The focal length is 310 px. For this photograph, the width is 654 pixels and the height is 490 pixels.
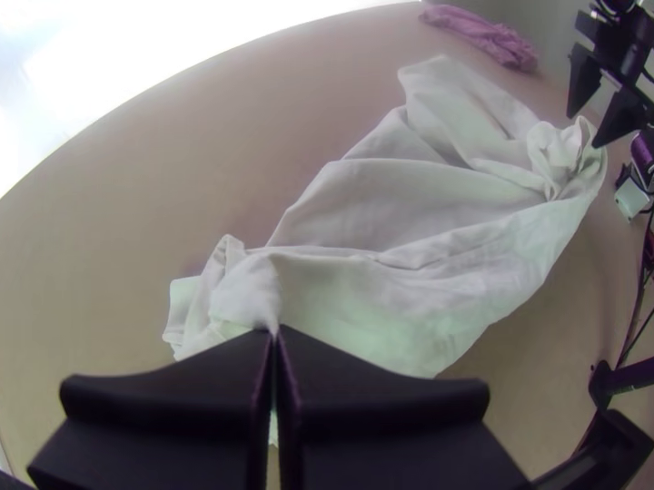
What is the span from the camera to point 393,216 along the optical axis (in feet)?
0.887

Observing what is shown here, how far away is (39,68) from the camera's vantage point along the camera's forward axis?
346 mm

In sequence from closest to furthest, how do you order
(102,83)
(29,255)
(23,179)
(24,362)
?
(24,362) → (29,255) → (23,179) → (102,83)

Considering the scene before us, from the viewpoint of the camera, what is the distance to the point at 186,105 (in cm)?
38.3

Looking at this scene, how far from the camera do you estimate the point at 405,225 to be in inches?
10.58

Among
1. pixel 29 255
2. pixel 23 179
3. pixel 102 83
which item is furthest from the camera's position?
pixel 102 83

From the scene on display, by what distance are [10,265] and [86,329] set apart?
0.191m

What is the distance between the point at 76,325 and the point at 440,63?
566 mm

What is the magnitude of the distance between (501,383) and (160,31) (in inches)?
32.73

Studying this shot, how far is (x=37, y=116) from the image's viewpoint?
411 millimetres

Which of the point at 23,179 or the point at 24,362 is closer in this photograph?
the point at 24,362

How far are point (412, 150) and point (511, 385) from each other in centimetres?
24.7

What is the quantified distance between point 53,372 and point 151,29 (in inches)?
26.63

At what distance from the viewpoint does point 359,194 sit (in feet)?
0.889

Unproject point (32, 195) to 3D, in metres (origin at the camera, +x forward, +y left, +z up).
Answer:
(0.306, 0.430, 0.079)

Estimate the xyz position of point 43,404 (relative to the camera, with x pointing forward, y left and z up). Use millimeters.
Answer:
(185, 277, -165)

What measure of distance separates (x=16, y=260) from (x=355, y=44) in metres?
0.637

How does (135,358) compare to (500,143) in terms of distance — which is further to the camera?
(500,143)

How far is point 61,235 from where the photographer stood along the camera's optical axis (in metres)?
0.277

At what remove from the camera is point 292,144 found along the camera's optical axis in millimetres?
345

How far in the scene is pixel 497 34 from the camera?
19.38 inches

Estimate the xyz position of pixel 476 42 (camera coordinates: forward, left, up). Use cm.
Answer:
(51.9, -34.7, 43.2)
